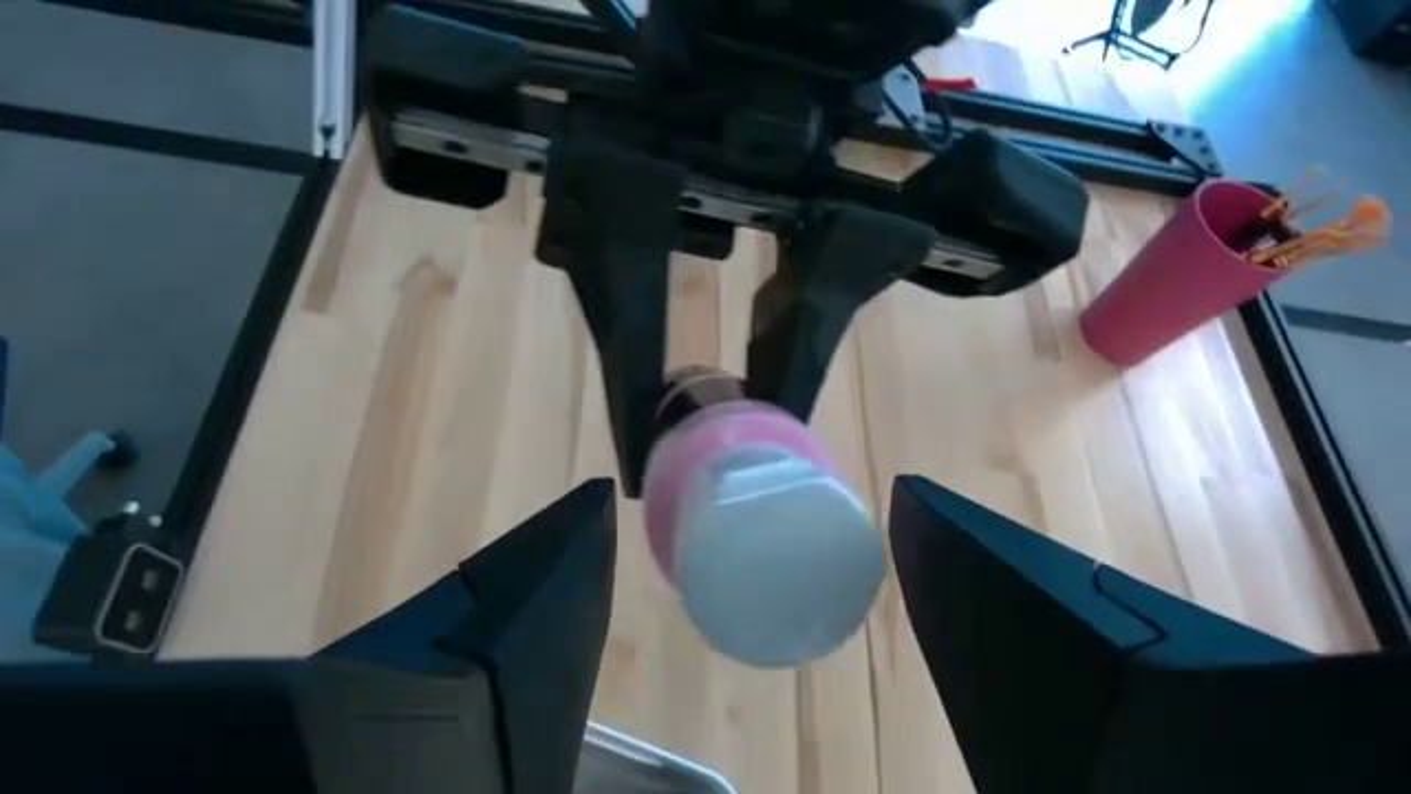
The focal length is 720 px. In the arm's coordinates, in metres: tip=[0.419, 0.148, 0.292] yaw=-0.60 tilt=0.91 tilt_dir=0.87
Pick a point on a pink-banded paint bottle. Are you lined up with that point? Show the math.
Pink-banded paint bottle: at (761, 532)
Going straight down, the gripper lands at: (771, 513)
Gap right in the image ≈ -0.004 m
Gap up in the image ≈ -0.008 m
Image right, in the arm's axes = (cos(yaw), sin(yaw)) = (cos(-0.60), sin(-0.60)) = (0.825, -0.565)
Image up, in the arm's axes = (-sin(yaw), cos(yaw)) = (0.565, 0.825)
Move = gap right * image right + gap up * image up = -0.004 * (0.825, -0.565) + (-0.008) * (0.565, 0.825) = (-0.008, -0.004) m
Target = tip + move = (0.419, 0.148) + (-0.008, -0.004) = (0.411, 0.144) m
Length of the move = sqrt((-0.008)^2 + (-0.004)^2) = 0.009 m
Lined up (within 0.02 m)? 0.009 < 0.02, so yes
